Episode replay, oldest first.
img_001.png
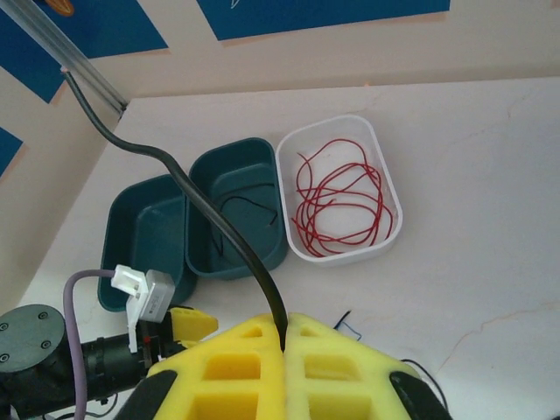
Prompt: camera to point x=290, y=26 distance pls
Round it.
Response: 24 inches

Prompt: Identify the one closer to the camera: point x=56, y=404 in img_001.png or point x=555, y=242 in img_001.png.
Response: point x=56, y=404 in img_001.png

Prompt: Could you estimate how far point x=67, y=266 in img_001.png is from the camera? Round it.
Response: 28 inches

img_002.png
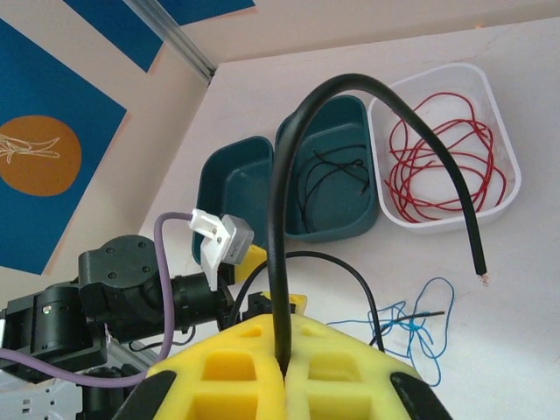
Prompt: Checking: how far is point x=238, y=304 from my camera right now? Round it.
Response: 14 inches

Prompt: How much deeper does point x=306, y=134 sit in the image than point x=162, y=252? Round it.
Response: 14 inches

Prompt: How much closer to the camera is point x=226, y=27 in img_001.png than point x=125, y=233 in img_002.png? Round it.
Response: 8 inches

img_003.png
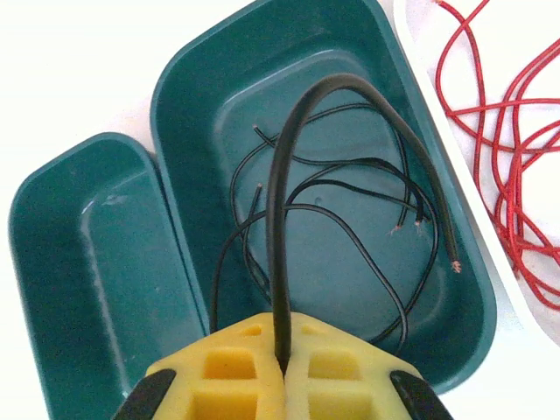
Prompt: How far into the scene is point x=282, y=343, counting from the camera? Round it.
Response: 3 inches

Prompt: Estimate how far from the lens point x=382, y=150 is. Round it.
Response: 9 inches

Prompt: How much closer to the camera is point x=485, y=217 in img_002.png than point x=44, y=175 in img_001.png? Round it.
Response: 15 inches

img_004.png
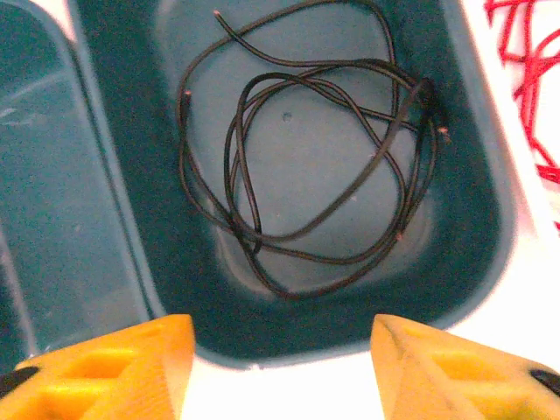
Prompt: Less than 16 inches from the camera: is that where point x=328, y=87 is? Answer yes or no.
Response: yes

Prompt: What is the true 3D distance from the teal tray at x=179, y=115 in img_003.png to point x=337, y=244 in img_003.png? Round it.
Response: 6 inches

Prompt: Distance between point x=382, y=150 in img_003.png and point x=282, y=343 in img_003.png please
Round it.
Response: 8 inches

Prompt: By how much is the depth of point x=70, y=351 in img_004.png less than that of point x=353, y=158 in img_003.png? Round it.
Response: 7 inches

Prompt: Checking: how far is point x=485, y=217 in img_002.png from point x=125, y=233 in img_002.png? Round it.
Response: 30 inches

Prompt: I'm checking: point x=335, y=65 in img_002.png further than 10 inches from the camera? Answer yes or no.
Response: yes

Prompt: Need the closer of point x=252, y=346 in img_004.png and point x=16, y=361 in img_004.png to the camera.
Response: point x=252, y=346 in img_004.png

